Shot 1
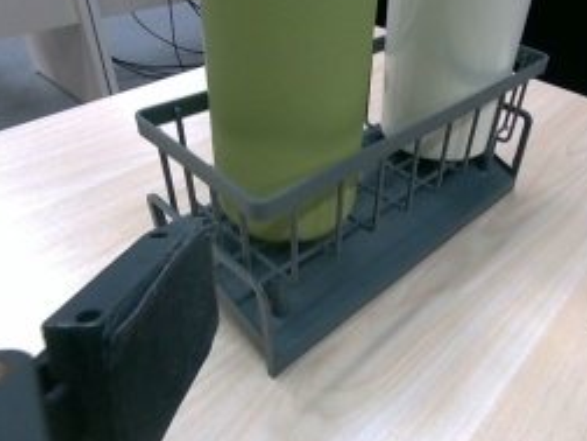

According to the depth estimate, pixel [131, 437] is 0.074m from the camera.
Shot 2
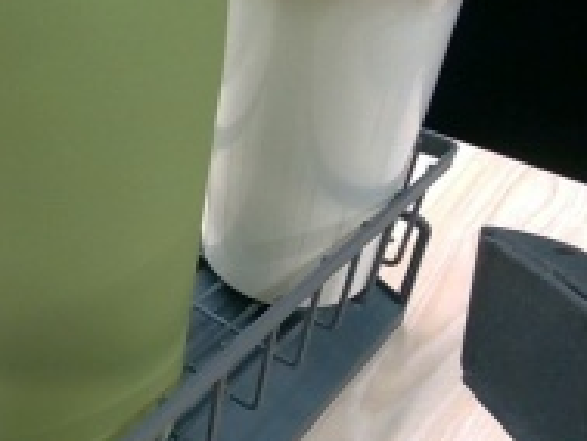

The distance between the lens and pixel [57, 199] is 0.129m.
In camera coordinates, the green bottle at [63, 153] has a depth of 0.124m.
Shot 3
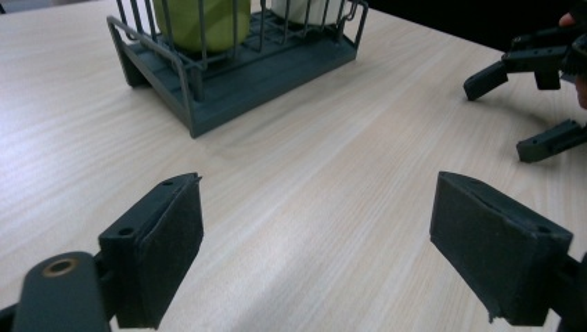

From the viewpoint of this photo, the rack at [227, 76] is 0.252m away.
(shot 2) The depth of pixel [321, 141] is 0.236m.
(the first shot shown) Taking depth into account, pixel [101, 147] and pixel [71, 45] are 1.507m apart.
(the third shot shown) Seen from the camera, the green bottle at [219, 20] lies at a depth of 0.205m.
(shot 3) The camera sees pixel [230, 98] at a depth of 0.241m.
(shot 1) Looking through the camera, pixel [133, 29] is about 2.378m away.
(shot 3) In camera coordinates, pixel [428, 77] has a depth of 0.350m.
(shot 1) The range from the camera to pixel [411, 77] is 0.279m.
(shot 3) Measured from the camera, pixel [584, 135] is 0.223m away.
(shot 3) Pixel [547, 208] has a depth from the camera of 0.217m.
